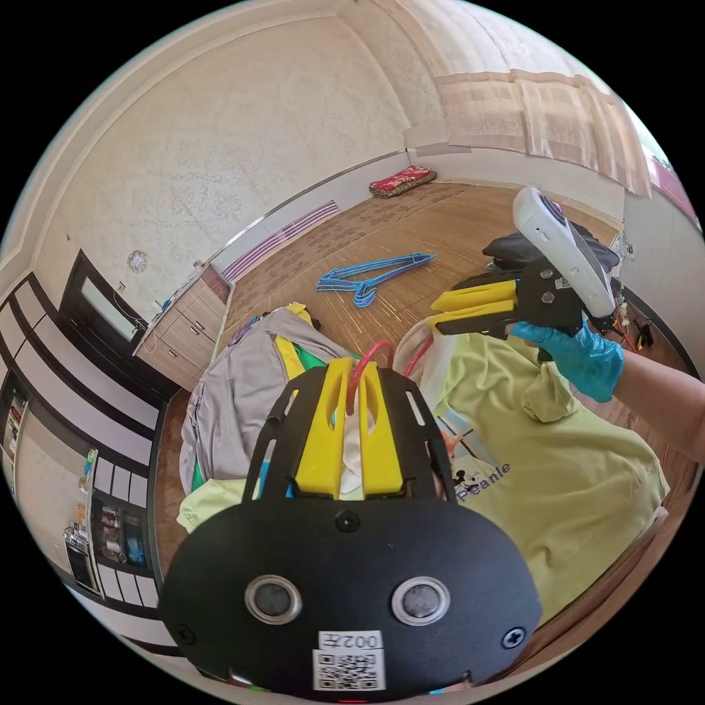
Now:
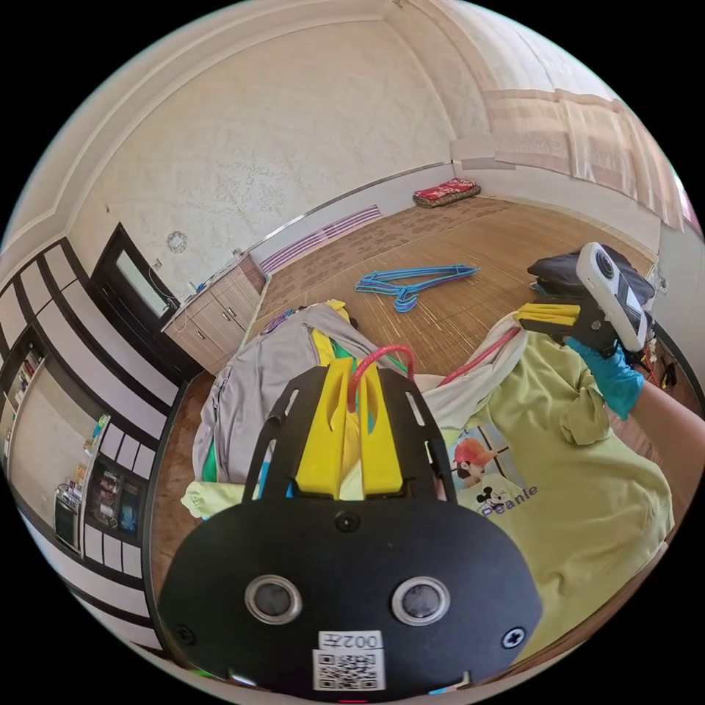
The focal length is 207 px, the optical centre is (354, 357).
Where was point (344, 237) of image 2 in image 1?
[303, 236]
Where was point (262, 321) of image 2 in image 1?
[230, 331]
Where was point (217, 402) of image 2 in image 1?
[195, 420]
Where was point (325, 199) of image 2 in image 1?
[281, 200]
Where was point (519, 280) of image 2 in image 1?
[476, 262]
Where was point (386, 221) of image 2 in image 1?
[344, 216]
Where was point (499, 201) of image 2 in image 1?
[455, 185]
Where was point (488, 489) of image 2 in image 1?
[461, 472]
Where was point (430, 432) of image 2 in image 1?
on the gripper
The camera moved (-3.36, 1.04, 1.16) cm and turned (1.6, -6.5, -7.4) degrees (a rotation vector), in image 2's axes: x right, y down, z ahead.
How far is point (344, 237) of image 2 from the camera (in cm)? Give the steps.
In image 1: (303, 236)
Lens distortion: too large to triangulate
Depth by eye ≈ 166.8 cm
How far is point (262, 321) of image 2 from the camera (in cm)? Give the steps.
In image 1: (230, 331)
Lens distortion: too large to triangulate
Depth by eye ≈ 112.9 cm
